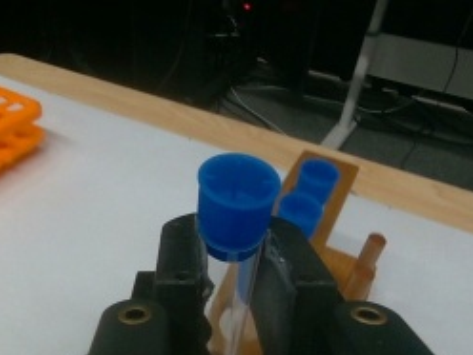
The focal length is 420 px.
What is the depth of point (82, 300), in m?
0.273
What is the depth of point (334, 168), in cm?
17.3
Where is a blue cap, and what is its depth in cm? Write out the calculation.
Position in the image: (239, 180)
Endpoints: (239, 153), (239, 258)
Apparent size = 258 − 153 = 105 px
Real size ≈ 1.9 cm
Depth = focal length × real size ÷ apparent size = 420 × 1.9 ÷ 105 = 7.6 cm
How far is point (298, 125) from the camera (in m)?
1.757
